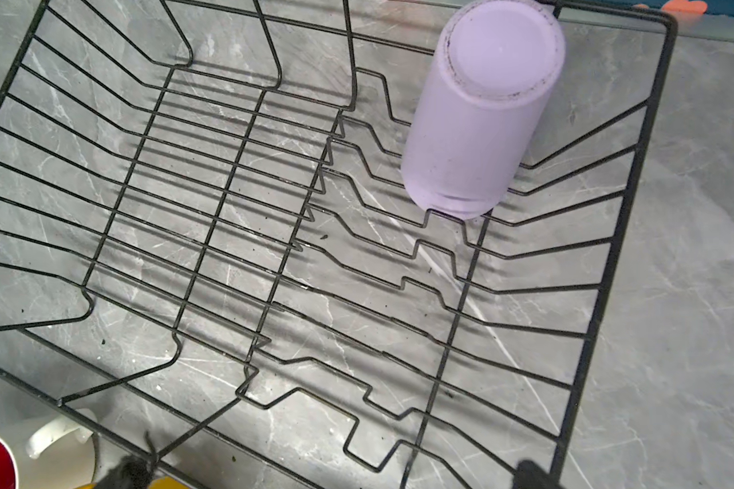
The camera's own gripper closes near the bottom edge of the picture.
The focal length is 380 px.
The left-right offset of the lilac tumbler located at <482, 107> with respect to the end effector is 8.1 centimetres to the right.
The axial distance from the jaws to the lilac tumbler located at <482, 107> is 14.0 centimetres.
